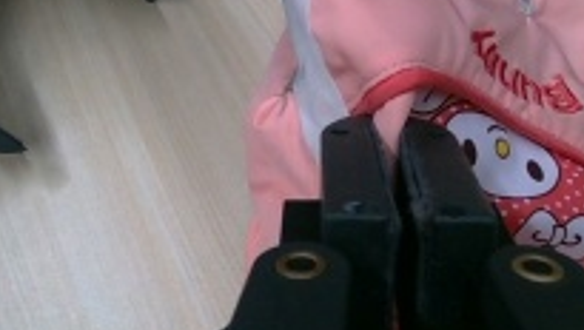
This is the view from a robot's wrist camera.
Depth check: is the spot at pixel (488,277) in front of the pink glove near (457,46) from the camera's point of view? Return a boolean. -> True
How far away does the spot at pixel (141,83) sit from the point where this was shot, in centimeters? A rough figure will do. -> About 25cm from the camera.
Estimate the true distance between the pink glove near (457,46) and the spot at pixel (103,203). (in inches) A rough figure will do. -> 6in or so.
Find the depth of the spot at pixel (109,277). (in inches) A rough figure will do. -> I'd estimate 9in.
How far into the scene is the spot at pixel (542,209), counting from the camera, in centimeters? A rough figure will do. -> The depth is 10cm.
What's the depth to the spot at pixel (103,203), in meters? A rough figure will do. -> It's about 0.23m away.
